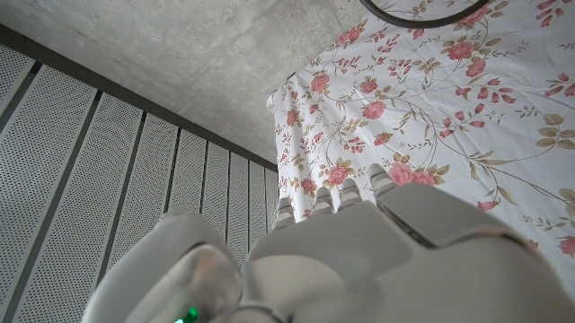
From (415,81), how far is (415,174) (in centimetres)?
25.6

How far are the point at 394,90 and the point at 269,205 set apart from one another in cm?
127.2

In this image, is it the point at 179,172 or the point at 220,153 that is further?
the point at 220,153

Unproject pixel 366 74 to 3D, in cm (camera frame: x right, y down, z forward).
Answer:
(27.9, -28.6, 67.0)

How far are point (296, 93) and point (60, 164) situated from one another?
103.0 cm

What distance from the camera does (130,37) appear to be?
0.885m

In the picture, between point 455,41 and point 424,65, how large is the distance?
0.079m

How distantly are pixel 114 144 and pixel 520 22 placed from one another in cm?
149.4

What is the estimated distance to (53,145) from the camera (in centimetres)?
84.2

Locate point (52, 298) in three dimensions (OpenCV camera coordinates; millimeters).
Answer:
(-830, 437, 720)

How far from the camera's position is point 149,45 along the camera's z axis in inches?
36.18

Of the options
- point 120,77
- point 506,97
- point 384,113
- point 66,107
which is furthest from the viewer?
point 120,77

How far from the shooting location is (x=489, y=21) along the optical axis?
1.604ft

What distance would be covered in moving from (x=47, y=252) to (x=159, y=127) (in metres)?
0.688

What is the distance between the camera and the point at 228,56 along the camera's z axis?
988 millimetres

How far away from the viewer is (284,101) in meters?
0.892

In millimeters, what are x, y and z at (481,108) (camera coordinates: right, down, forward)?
(438, -119, 441)

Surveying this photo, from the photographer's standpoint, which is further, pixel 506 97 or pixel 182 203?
pixel 182 203

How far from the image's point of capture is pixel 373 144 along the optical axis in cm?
56.3

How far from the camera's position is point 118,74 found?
1035 mm

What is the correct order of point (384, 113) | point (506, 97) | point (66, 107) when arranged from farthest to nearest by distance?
point (66, 107), point (384, 113), point (506, 97)

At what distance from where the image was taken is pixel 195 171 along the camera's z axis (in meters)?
1.271

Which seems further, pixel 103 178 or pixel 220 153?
pixel 220 153
